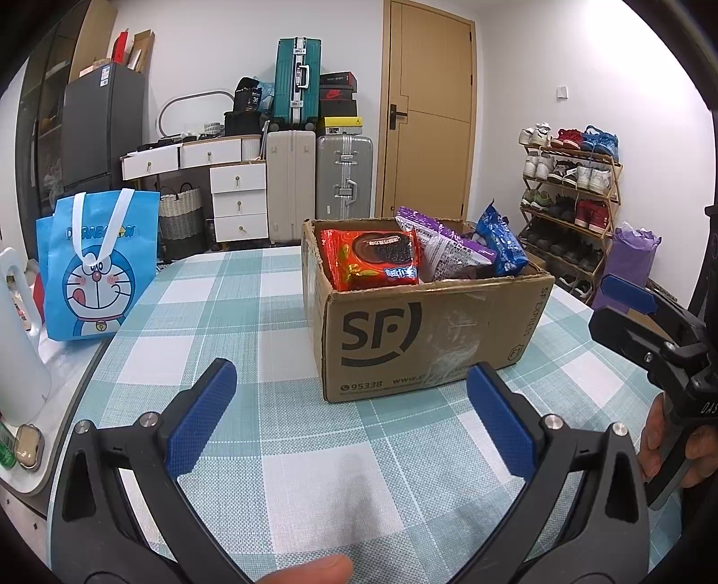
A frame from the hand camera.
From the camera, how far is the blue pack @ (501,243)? ~0.196 m
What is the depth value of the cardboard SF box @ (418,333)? ~0.183 m
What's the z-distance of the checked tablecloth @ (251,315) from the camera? ~0.313 m
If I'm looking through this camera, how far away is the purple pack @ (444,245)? ~0.206 m
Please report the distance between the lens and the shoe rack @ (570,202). ~1.278 m
